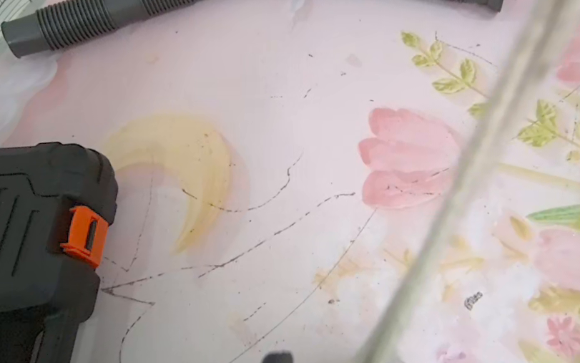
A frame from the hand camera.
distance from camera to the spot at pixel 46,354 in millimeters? 386 millimeters
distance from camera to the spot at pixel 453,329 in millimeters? 395 millimeters
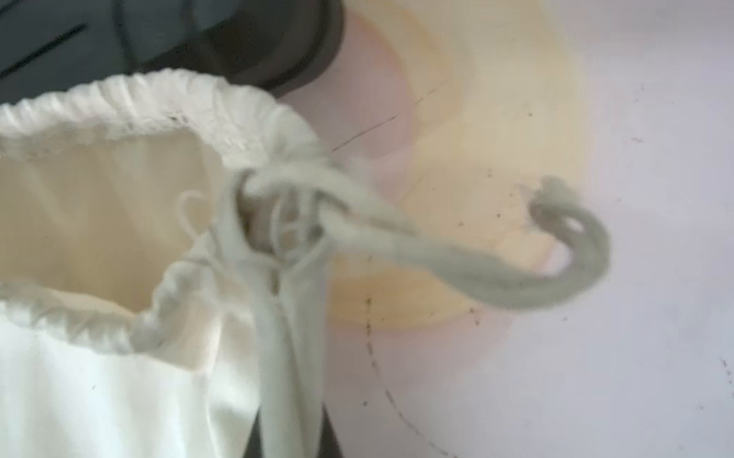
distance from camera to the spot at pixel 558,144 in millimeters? 187 millimeters
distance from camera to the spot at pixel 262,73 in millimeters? 132 millimeters
